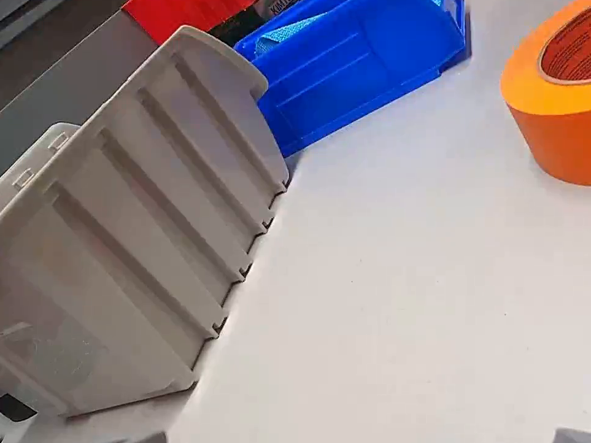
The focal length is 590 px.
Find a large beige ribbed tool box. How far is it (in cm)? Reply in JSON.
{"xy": [81, 282], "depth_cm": 26.3}
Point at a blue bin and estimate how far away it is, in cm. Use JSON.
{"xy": [382, 29], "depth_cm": 38.6}
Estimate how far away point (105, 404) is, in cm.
32.7
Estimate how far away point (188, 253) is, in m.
0.326
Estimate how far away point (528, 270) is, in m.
0.225
